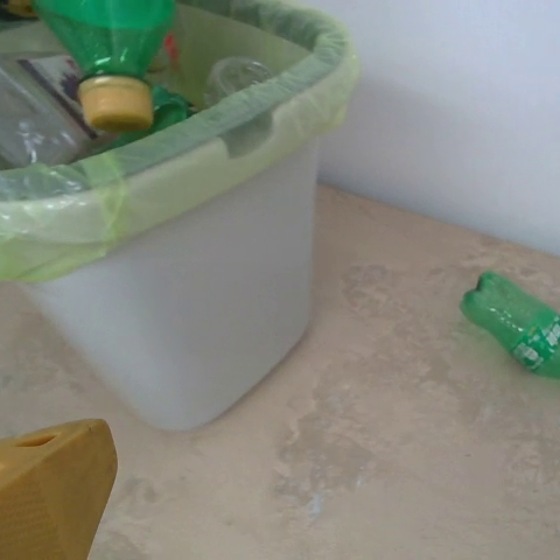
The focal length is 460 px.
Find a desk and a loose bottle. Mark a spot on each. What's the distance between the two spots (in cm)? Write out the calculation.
Desk: at (434, 455), depth ≈ 41.4 cm
Loose bottle: at (536, 337), depth ≈ 44.2 cm
Gap across the image ≈ 14.6 cm
Depth gap = 44.2 - 41.4 = 2.8 cm
Straight-line distance = sqrt(gap across the image^2 + depth gap^2) = sqrt(14.6^2 + 2.8^2) = 14.9 cm
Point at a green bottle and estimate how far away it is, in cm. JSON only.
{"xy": [105, 33], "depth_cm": 21.9}
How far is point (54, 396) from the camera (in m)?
0.447
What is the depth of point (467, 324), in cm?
51.3
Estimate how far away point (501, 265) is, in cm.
57.7
